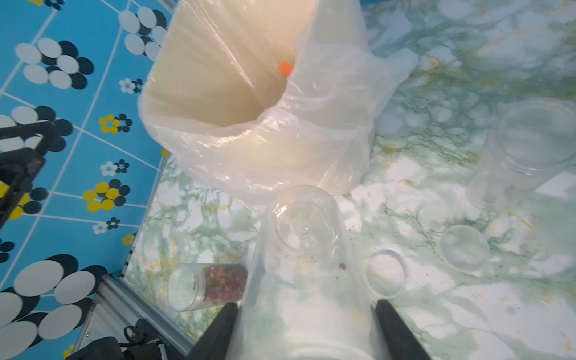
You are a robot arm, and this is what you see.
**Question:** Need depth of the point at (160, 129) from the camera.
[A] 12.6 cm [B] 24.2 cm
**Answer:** B

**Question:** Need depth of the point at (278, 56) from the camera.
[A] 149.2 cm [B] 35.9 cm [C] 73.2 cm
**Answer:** B

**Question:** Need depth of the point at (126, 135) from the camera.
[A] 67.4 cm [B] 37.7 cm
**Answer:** A

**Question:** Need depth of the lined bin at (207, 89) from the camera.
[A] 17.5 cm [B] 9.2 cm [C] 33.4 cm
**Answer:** C

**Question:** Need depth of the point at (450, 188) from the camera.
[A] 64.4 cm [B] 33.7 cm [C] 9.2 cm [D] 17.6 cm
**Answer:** B

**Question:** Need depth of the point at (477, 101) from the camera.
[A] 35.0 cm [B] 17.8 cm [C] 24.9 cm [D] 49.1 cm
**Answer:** A

